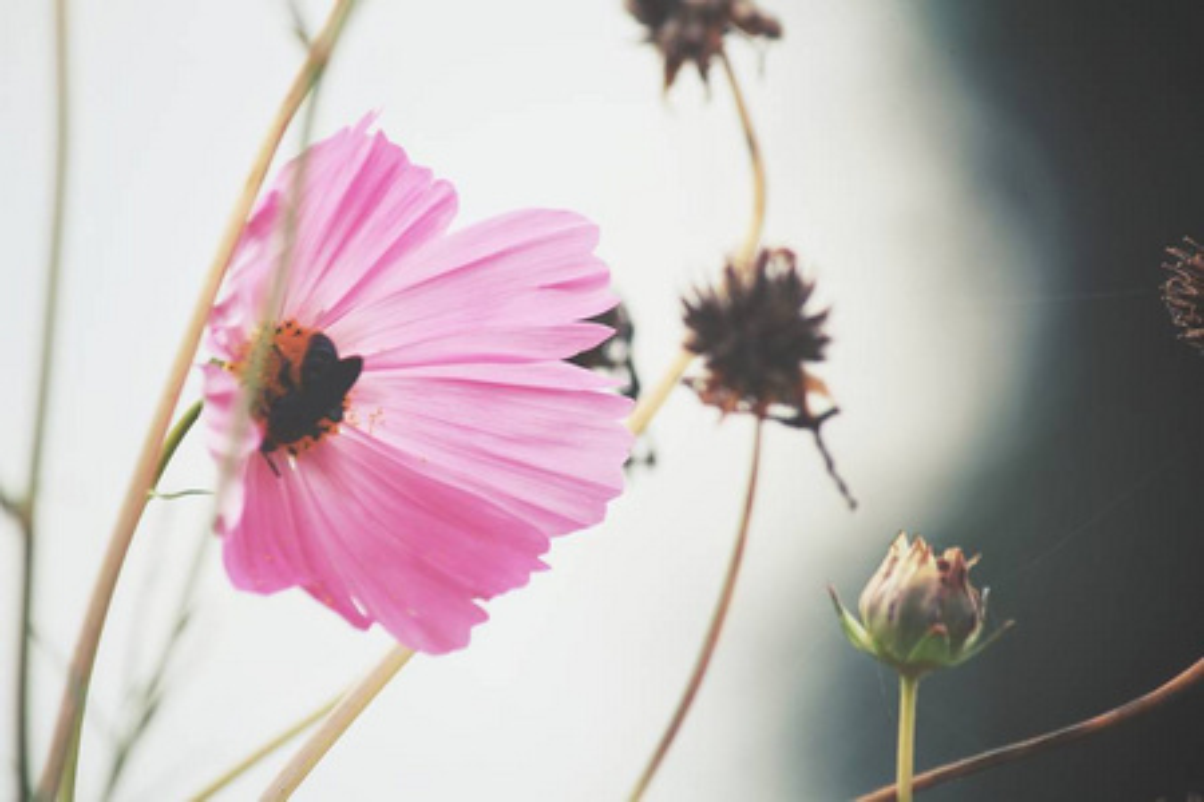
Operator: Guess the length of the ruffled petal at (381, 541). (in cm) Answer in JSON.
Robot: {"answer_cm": 3.6}
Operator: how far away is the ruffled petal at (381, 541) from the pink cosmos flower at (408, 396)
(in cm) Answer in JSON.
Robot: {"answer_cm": 2.4}
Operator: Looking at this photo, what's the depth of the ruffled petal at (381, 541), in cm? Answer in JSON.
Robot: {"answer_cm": 26.6}
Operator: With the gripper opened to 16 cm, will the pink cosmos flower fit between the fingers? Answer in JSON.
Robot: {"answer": true}
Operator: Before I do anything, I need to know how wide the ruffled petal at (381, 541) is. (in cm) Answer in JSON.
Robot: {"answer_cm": 2.1}
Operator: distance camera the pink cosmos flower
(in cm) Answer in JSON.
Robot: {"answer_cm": 28.3}
